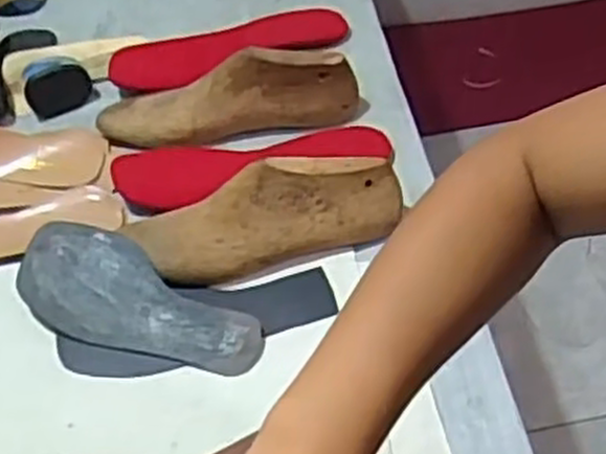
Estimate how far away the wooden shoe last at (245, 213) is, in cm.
67.2
